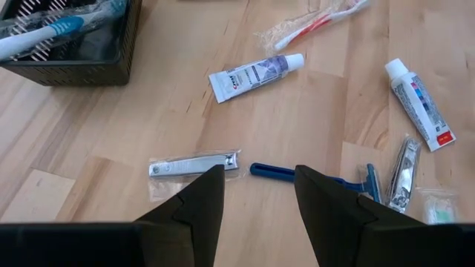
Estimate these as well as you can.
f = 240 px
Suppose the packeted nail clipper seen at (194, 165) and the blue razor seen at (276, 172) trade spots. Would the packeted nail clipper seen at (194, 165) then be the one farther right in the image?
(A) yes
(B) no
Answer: (A) yes
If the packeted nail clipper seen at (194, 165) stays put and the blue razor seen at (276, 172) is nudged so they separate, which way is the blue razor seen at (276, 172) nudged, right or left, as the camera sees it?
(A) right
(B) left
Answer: (A) right
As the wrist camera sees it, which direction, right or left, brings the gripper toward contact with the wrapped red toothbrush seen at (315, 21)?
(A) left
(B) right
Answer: (B) right
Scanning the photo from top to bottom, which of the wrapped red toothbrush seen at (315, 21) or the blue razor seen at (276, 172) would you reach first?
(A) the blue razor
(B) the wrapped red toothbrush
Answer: (B) the wrapped red toothbrush
